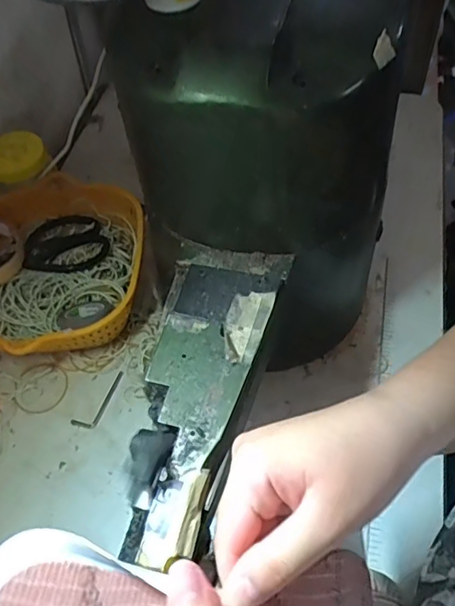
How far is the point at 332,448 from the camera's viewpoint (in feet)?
0.790

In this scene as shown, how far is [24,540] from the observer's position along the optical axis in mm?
227

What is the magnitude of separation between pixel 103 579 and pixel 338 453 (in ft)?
0.388

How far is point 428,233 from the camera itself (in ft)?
2.012

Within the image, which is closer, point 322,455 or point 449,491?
point 322,455

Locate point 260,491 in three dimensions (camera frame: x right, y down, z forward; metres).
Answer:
(0.016, 0.088, 0.241)

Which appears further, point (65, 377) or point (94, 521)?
point (65, 377)

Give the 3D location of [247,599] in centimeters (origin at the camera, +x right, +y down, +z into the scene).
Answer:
(0.9, 13.2, 23.1)

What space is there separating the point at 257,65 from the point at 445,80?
1.408 m

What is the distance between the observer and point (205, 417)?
12.72 inches

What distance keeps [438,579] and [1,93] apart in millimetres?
690

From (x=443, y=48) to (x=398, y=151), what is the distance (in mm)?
1030

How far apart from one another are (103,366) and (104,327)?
6.2 cm

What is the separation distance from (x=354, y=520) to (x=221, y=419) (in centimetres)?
11.1

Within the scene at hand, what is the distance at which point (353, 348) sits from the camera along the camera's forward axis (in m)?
0.538

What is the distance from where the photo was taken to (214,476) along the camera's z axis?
0.312 metres

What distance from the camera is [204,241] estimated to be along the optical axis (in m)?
0.389

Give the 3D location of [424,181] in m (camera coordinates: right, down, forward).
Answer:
(0.258, -0.159, 0.658)

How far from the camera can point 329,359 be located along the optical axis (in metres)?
0.536

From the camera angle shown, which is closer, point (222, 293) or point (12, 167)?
point (222, 293)

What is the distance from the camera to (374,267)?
23.04 inches

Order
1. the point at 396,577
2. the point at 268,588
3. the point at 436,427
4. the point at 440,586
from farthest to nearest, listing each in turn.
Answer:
the point at 396,577
the point at 440,586
the point at 436,427
the point at 268,588

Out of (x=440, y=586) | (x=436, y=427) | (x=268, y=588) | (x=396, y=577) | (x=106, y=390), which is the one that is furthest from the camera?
(x=106, y=390)
